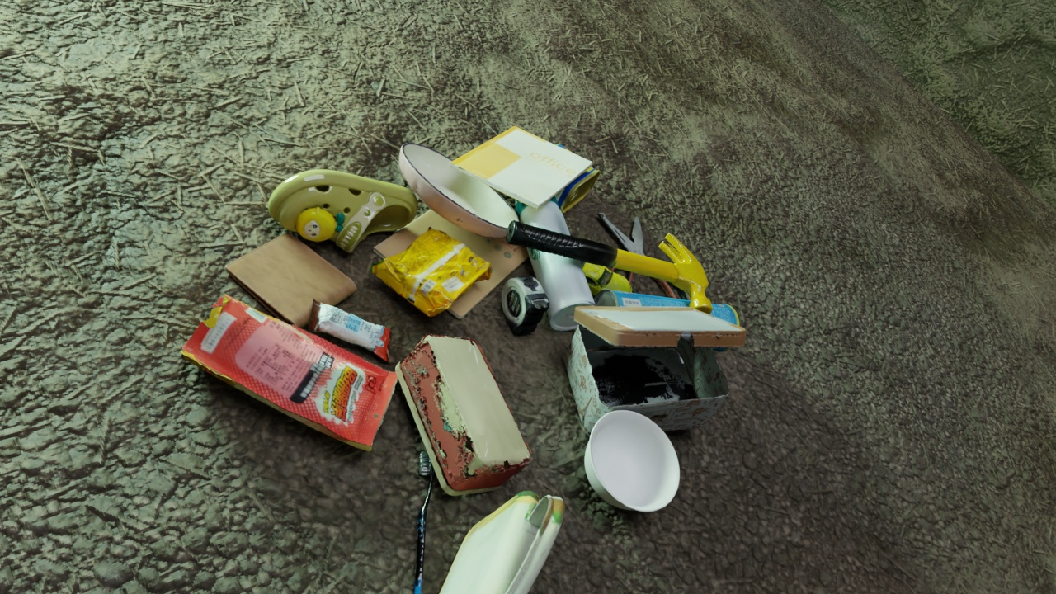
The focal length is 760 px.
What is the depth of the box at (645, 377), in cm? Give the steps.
Edge pixels: (571, 338), (744, 338)
Real span ≈ 21.2 cm
Span in the image = 744 - 571 = 173 px
Distance from the camera = focal length · real span / span in the image = 760 · 21.2 / 173 = 93.1 cm
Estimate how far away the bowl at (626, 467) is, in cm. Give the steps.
Edge pixels: (632, 411), (632, 510)
Real span ≈ 11.3 cm
Span in the image = 510 - 411 = 99 px
Distance from the camera = focal length · real span / span in the image = 760 · 11.3 / 99 = 86.7 cm
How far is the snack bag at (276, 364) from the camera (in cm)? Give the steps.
Edge pixels: (198, 325), (384, 415)
Real span ≈ 21.4 cm
Span in the image = √((384 - 198)² + (415 - 325)²) = 207 px
Distance from the camera = focal length · real span / span in the image = 760 · 21.4 / 207 = 78.6 cm
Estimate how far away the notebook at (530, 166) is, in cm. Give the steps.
Edge pixels: (452, 161), (591, 165)
Real span ≈ 20.6 cm
Span in the image = √((591 - 452)² + (165 - 161)²) = 139 px
Distance from the camera = focal length · real span / span in the image = 760 · 20.6 / 139 = 112.6 cm
